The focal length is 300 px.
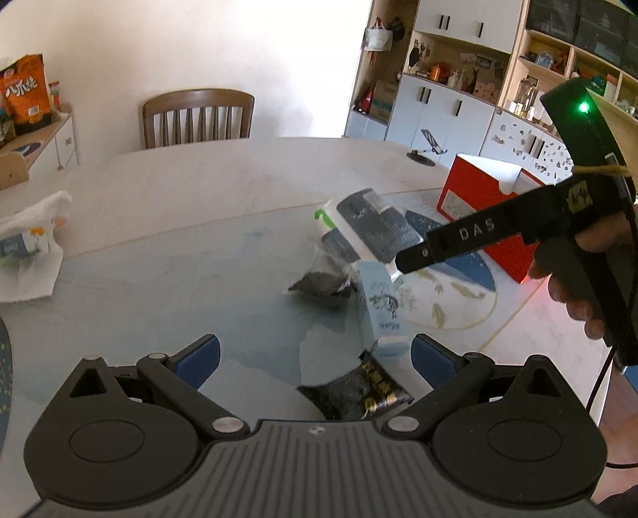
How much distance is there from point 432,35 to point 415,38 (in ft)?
0.621

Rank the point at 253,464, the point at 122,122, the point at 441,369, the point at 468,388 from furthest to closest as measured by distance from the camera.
the point at 122,122 → the point at 441,369 → the point at 468,388 → the point at 253,464

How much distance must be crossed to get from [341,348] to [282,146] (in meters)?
0.483

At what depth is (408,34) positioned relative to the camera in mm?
2266

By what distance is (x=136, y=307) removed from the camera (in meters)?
0.233

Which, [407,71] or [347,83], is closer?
[347,83]

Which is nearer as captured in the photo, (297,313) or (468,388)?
(468,388)

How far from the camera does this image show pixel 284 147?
1.955 ft

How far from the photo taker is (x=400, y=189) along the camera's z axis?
533 millimetres

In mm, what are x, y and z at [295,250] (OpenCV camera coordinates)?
(-23, -18, 335)

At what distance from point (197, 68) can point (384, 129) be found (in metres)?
2.175

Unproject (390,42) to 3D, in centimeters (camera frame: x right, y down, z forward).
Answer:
(77.6, -235.7, 243.2)

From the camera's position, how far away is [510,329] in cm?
29.4

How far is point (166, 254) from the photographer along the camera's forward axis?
29.2cm

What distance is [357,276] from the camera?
27.7cm

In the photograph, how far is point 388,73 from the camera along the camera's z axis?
2541 millimetres

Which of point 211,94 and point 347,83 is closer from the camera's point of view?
point 211,94

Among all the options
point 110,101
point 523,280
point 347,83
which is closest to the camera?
point 523,280

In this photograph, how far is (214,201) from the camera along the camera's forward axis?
0.385 m

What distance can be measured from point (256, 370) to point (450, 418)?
0.180 meters

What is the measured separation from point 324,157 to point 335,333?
42.7cm

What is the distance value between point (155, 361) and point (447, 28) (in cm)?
281.6

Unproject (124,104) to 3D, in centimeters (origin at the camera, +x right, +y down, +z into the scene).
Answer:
(-72.8, -61.2, 83.6)
